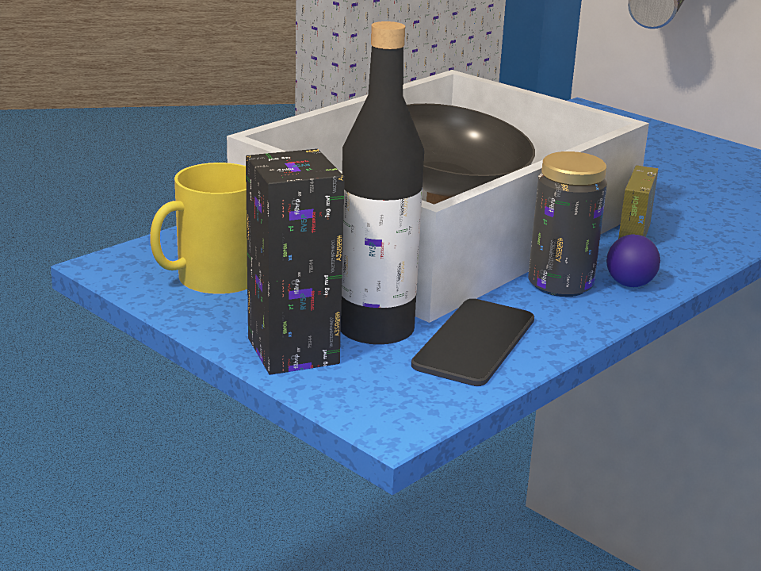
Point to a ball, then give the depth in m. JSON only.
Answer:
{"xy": [633, 260], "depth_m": 1.249}

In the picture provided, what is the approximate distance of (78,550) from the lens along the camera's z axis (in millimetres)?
2106

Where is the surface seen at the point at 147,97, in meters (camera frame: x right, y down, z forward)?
(-0.859, -0.690, 4.369)

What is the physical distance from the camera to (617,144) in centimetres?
137.1

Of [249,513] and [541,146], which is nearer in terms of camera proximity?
[541,146]

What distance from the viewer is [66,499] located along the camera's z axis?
223.9 centimetres

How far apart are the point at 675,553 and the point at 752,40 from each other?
0.891 meters

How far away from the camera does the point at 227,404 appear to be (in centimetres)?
256.1

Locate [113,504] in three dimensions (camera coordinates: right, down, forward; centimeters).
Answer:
(-50.1, 41.2, 222.9)

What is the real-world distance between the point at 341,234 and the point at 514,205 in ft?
0.857

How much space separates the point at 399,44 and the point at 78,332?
194.9 centimetres

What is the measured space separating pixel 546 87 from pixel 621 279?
222.7 cm

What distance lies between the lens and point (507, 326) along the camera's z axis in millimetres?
1174

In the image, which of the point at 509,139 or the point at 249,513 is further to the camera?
the point at 249,513

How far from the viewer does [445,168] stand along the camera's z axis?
1.428m

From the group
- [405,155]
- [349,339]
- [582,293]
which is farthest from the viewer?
[582,293]

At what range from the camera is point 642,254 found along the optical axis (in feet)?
4.098

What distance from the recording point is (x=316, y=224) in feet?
3.407

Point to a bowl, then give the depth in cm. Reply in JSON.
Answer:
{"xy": [466, 147], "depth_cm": 145.9}
